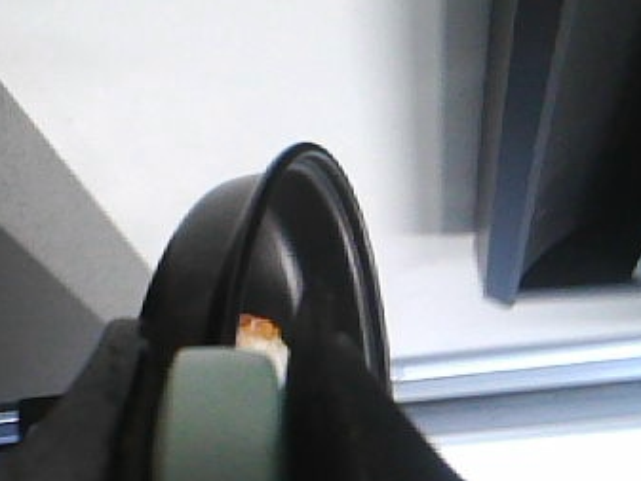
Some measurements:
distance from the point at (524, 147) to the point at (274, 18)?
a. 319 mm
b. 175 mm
b

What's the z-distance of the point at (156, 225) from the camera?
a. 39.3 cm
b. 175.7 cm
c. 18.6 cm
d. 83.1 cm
d

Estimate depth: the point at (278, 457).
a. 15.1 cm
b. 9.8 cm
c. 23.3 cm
b

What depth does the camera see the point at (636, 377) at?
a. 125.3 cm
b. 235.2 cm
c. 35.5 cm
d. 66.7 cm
a

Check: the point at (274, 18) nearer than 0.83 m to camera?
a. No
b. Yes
b

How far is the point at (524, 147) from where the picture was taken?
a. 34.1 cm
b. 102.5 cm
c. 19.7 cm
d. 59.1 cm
d

